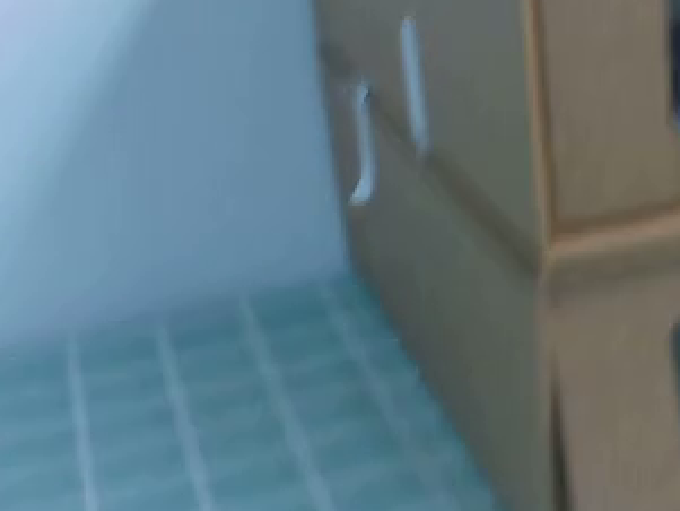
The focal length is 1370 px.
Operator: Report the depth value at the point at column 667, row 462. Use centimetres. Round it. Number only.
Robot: 50
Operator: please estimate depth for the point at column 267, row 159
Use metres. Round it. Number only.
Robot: 0.81
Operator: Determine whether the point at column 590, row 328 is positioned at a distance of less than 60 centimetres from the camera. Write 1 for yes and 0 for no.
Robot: 1
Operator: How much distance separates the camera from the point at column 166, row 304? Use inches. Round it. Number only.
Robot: 33
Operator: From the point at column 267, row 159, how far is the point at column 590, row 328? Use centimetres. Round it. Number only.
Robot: 36
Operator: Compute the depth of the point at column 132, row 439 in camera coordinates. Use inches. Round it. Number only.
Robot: 27
